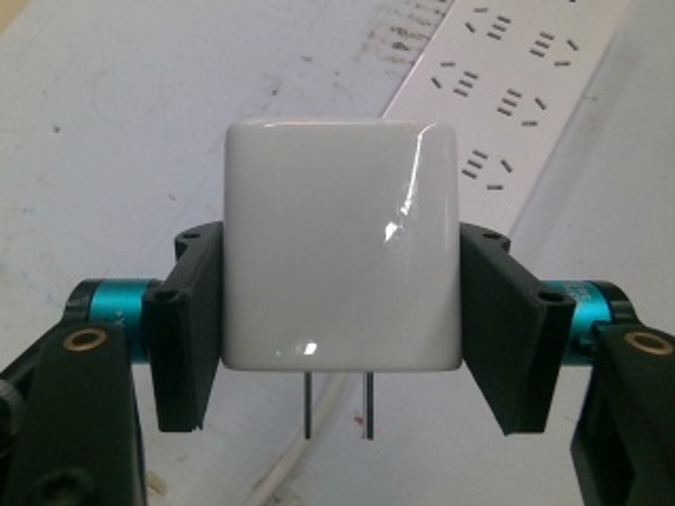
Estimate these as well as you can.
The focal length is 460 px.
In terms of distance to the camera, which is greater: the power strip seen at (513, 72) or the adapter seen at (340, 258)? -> I think the power strip.
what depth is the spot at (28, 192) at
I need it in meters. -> Approximately 0.274 meters.
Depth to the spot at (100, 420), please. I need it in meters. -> About 0.053 meters from the camera.
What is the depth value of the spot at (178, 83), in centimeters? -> 29.6 centimeters from the camera.
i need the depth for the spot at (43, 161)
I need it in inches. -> The camera is 11.1 inches from the spot at (43, 161).
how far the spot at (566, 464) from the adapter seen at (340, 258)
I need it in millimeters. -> It comes to 197 millimeters.
